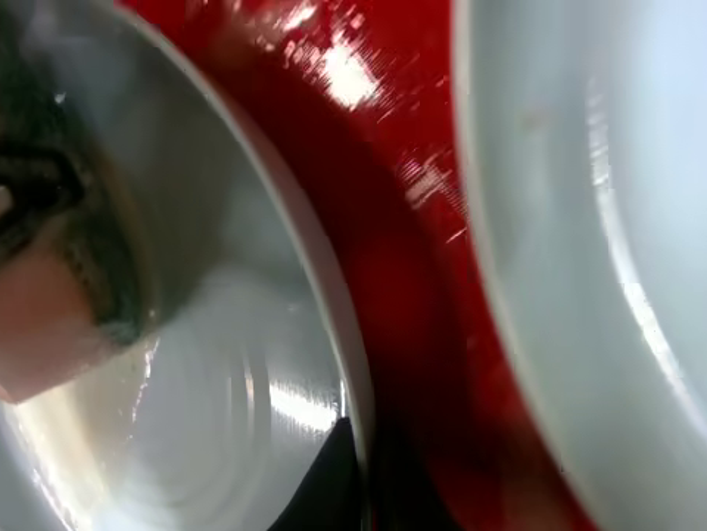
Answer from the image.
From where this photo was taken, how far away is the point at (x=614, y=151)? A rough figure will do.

Around 66 millimeters.

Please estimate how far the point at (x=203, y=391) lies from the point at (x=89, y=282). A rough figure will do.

Straight line: 38 millimeters.

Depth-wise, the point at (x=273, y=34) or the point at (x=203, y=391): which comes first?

Looks like the point at (x=273, y=34).

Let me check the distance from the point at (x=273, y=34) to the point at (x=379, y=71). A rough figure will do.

~25 millimeters

